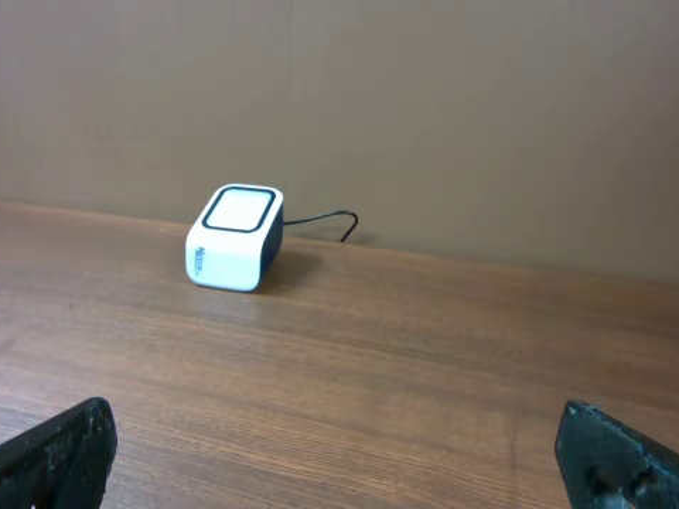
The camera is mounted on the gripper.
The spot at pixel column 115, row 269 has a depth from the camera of fifty-six centimetres.
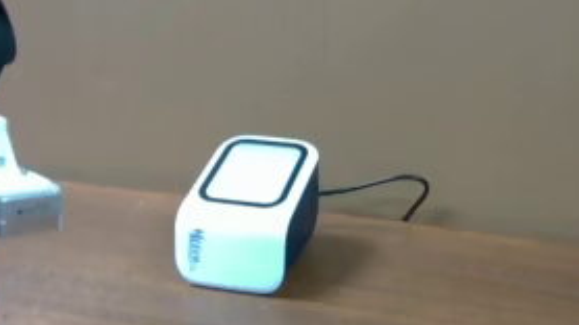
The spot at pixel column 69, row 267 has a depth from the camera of fifty-eight centimetres.
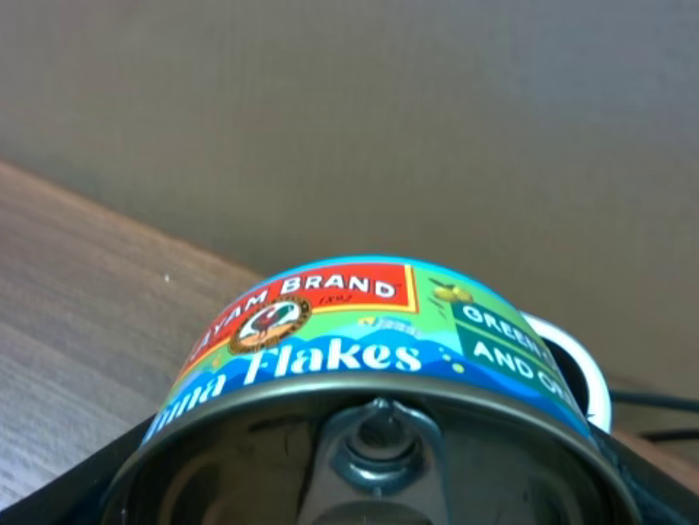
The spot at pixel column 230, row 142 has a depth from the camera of twenty-seven centimetres.
